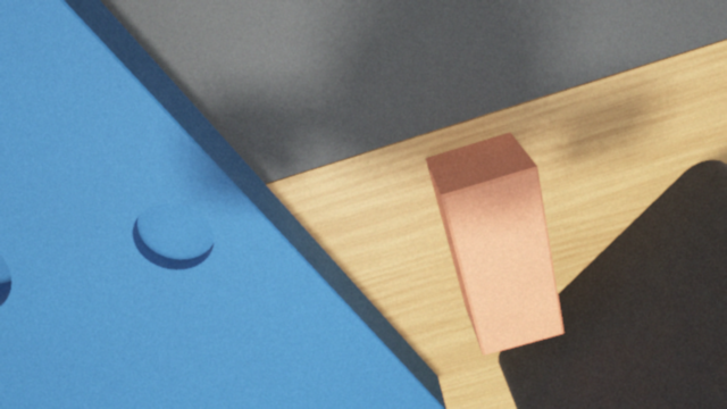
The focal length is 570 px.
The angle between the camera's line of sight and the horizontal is 60 degrees.
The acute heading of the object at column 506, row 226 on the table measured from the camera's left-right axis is 73 degrees.
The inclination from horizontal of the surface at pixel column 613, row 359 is 90 degrees.
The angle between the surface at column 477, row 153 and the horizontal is 90 degrees.
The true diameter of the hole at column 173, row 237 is 0.02 m.
